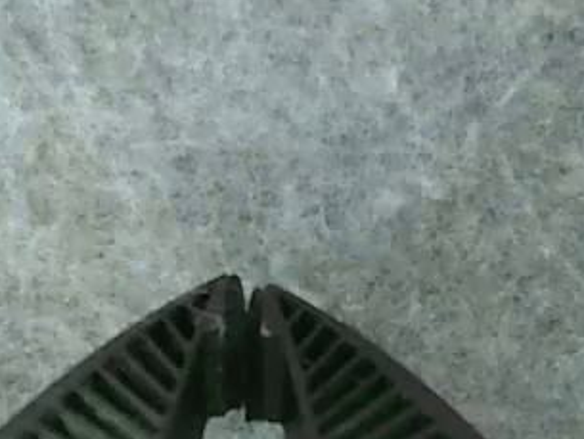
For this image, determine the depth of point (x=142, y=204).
13.7 cm.

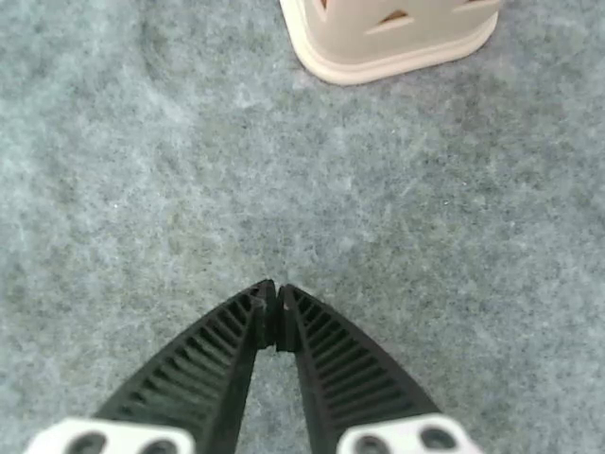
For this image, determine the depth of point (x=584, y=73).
15.0 cm.

